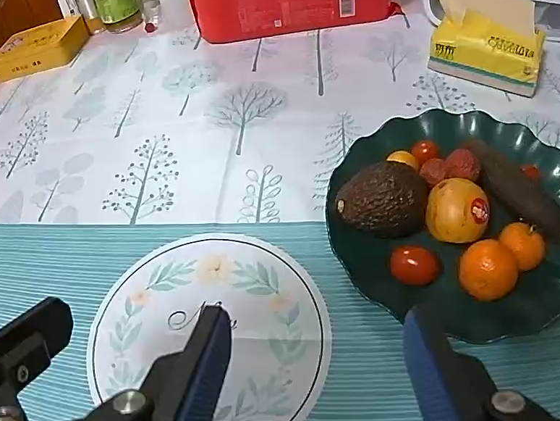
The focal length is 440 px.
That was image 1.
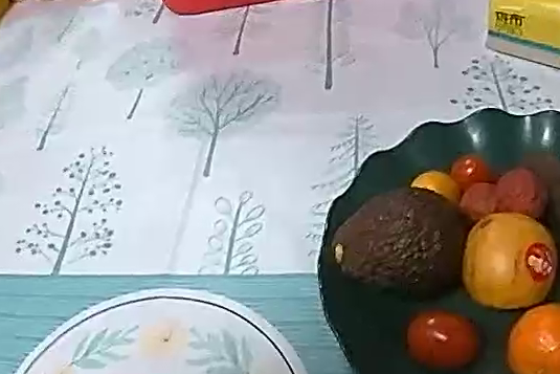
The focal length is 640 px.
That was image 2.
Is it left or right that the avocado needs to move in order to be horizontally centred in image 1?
Left
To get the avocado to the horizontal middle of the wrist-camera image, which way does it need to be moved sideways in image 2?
Left
